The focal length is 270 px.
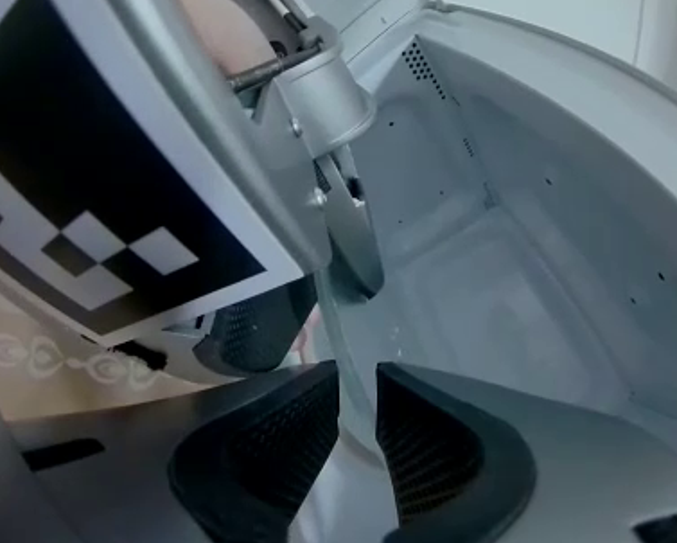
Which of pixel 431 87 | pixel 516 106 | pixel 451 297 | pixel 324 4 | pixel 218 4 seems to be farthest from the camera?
pixel 451 297

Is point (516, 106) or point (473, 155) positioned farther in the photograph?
point (473, 155)

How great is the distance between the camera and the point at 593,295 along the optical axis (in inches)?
7.61

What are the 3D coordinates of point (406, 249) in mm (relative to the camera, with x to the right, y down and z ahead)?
(94, -30, 368)

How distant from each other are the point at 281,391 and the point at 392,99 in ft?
0.670

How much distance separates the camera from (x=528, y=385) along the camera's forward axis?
25.1cm

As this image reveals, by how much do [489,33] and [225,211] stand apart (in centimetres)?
15.9

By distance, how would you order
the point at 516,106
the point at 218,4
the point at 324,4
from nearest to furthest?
1. the point at 218,4
2. the point at 516,106
3. the point at 324,4

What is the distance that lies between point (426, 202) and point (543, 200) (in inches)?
5.56

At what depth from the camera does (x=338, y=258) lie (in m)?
0.142

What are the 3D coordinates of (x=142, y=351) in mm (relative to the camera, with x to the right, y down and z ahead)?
(-67, 29, 84)

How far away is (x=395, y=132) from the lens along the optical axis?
215 mm

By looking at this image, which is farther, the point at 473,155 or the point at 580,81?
the point at 473,155

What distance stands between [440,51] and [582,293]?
0.835ft

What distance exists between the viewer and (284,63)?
2.72 inches

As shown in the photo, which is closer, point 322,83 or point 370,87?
point 322,83

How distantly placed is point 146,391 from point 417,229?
0.325 m

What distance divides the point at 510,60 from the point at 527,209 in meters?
0.201

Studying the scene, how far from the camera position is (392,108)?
189 millimetres

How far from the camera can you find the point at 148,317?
5.3cm

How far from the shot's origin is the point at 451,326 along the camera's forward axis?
13.10 inches

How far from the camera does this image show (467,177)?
275 mm

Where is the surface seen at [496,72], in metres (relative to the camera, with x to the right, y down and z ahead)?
(0.072, -0.088, 0.091)
